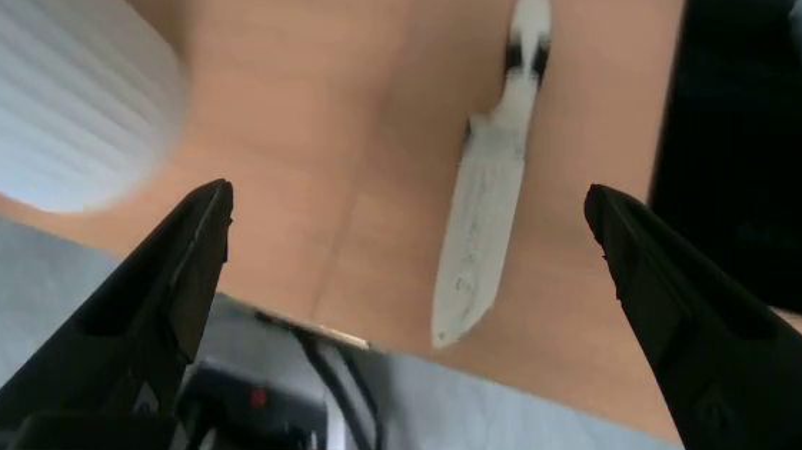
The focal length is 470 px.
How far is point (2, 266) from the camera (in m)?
1.262
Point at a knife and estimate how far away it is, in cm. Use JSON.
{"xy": [492, 223], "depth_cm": 32.0}
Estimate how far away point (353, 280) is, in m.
0.331
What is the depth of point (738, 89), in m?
0.344
